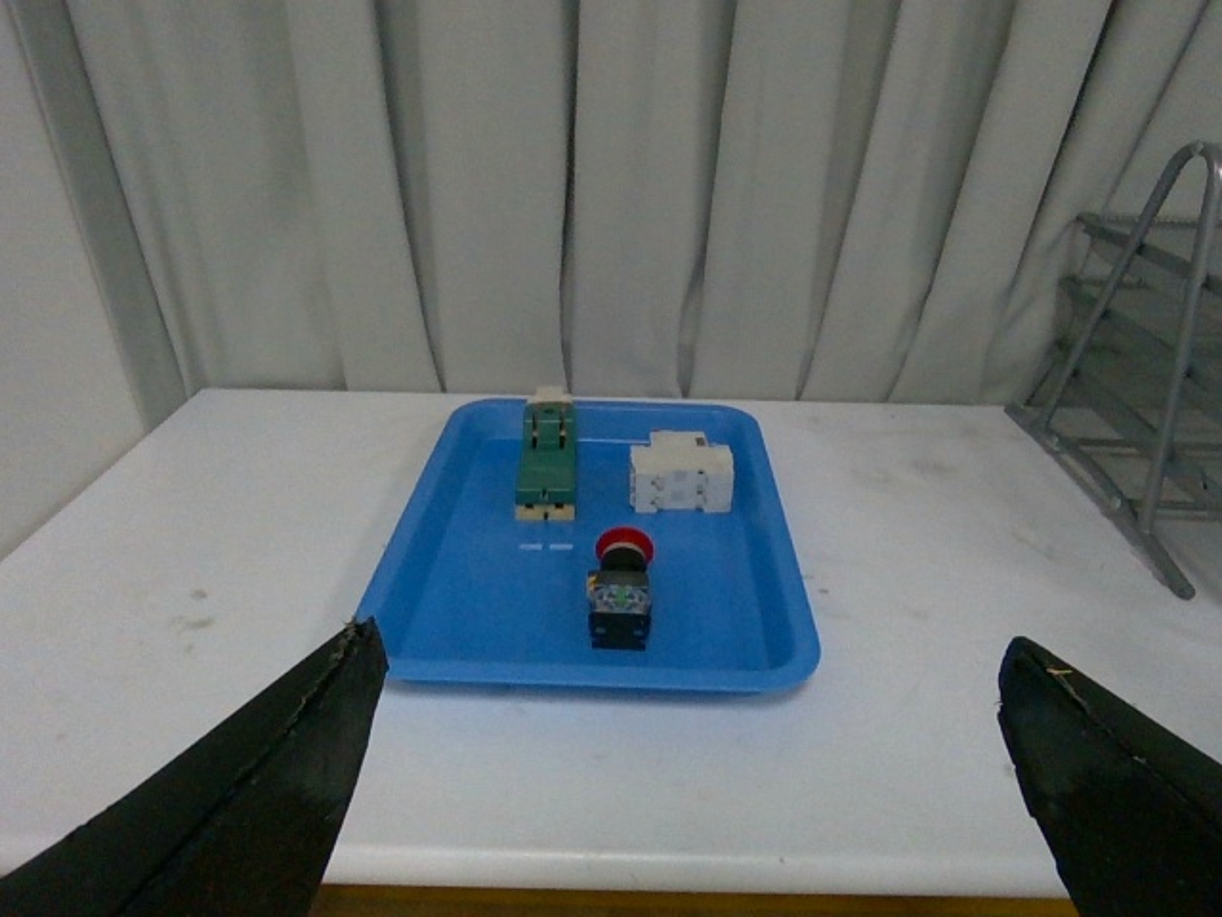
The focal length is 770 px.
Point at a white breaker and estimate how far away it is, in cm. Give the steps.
Location: (680, 472)
Endpoints: (631, 470), (732, 470)
Size in the image = 732 − 631 = 101 px
Actual size ≈ 7.8 cm
Distance = focal length × actual size / size in the image = 770 × 7.8 / 101 = 59.5 cm
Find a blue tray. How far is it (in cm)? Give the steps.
Location: (478, 591)
Endpoints: (393, 537), (793, 552)
Size in the image = √((793 − 393)² + (552 − 537)²) = 400 px
Actual size ≈ 26.5 cm
Distance = focal length × actual size / size in the image = 770 × 26.5 / 400 = 51.0 cm
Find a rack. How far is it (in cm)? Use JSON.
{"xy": [1127, 411], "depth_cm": 59.4}
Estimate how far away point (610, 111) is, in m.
0.593
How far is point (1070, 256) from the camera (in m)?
0.646
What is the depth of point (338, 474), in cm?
62.5
